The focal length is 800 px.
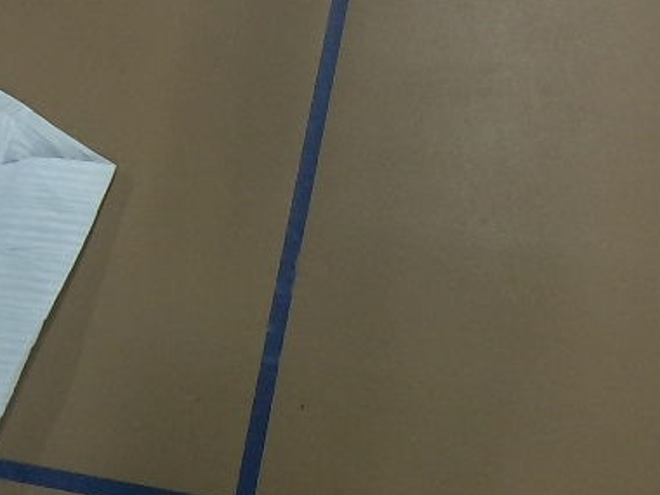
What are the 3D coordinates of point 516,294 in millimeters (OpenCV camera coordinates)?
(98, 25, 426)

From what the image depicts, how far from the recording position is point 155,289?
43.6 centimetres

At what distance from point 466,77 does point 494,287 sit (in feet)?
0.400

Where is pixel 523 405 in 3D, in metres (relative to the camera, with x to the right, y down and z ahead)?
(0.098, 0.080, 0.412)

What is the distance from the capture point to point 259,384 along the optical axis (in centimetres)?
42.1

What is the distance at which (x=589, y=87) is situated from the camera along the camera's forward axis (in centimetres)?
45.1

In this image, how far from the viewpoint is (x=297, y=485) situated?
40.8 cm

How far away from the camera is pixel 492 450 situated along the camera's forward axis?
0.408 meters

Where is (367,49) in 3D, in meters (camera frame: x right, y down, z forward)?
(0.022, -0.115, 0.464)

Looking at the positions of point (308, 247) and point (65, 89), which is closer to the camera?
point (308, 247)

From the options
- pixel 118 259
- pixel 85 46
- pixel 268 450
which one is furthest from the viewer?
pixel 85 46

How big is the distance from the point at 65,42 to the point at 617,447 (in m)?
0.381

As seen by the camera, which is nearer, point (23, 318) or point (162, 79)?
point (23, 318)

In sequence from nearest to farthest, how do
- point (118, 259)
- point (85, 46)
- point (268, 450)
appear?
point (268, 450) < point (118, 259) < point (85, 46)

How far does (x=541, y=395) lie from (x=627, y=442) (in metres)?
0.047

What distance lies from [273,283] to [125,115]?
0.133m

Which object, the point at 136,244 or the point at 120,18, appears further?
the point at 120,18

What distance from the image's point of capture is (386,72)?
46.0 cm

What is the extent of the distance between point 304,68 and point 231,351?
0.167 meters

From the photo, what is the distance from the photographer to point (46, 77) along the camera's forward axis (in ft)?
1.541

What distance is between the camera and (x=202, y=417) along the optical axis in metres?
0.418

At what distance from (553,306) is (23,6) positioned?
35.6cm

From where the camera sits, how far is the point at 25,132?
460 mm
